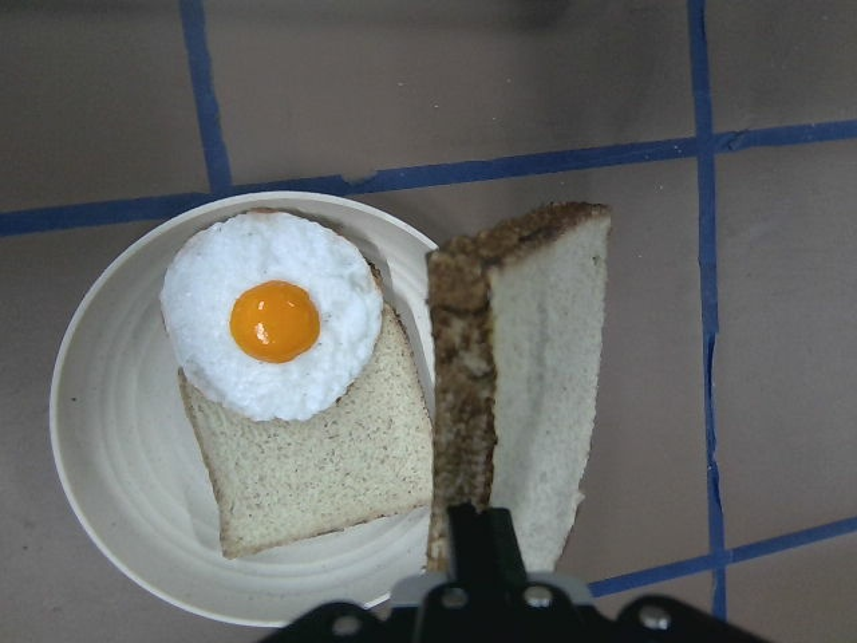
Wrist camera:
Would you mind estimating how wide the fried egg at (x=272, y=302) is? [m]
approximately 0.093 metres
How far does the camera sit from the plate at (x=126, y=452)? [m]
approximately 0.280 metres
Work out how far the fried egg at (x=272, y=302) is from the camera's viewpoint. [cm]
approximately 26.1 centimetres
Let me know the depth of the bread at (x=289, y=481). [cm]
approximately 28.7 centimetres
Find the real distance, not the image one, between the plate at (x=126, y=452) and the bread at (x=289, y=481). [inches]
approximately 2.9 inches
